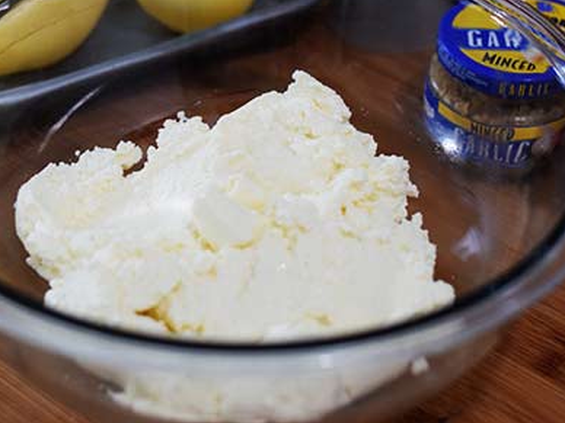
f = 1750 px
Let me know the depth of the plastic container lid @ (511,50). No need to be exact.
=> About 24 inches.
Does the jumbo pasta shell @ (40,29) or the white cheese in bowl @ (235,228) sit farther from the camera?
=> The jumbo pasta shell.
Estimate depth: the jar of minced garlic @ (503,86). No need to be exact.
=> About 24 inches.
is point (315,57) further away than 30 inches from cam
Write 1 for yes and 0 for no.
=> 0
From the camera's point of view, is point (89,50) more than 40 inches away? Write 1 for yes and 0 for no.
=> 0
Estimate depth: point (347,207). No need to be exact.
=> About 22 inches.
